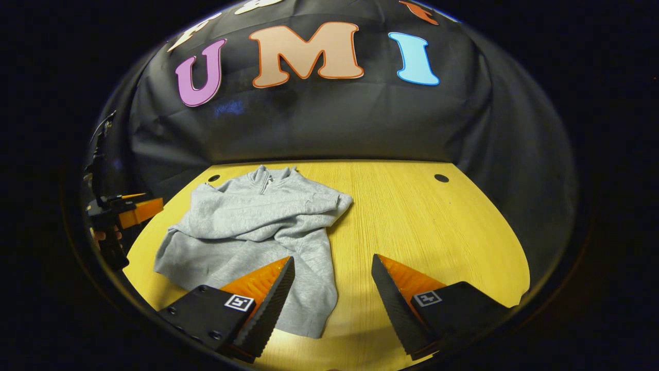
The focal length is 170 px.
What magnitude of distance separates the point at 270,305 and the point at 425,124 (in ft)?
2.27

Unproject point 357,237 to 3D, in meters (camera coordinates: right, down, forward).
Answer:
(0.054, 0.108, 0.312)

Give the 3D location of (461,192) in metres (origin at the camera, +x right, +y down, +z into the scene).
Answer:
(0.414, 0.012, 0.403)

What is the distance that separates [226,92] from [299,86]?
0.28 metres

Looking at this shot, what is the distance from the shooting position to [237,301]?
0.06 meters

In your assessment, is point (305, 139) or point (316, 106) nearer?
point (316, 106)

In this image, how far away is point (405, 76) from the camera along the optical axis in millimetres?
401

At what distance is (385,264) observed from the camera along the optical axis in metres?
0.12

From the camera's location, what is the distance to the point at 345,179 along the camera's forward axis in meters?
0.52

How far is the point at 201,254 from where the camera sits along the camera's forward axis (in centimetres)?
24.7

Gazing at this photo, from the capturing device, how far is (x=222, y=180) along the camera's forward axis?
22.34 inches

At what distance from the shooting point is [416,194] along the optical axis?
0.42 m

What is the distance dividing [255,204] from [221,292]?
1.104 ft

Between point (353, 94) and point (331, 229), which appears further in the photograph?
point (353, 94)

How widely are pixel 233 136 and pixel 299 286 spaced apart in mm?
631

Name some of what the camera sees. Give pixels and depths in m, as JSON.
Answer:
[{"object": "sweatshirt", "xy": [257, 227], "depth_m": 0.289}, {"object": "table", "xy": [437, 237], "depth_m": 0.282}]

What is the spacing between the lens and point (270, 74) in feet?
1.28

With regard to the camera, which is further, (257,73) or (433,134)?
(433,134)
